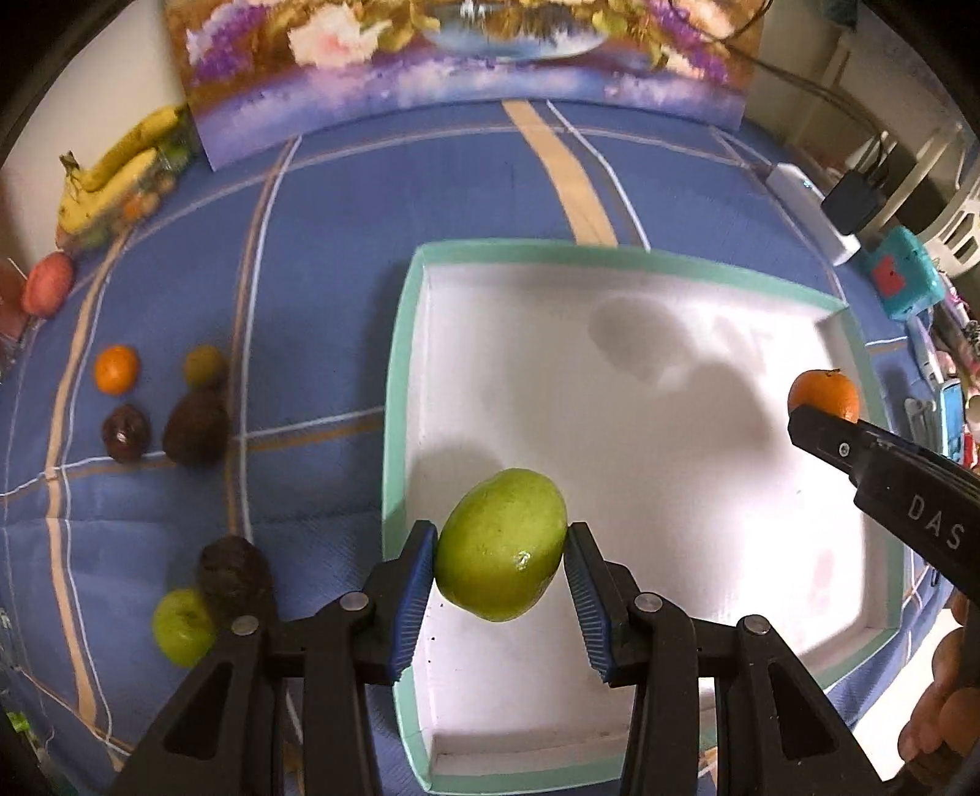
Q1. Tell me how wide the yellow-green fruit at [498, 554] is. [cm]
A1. 3.4

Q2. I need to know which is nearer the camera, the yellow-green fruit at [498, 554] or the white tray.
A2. yellow-green fruit

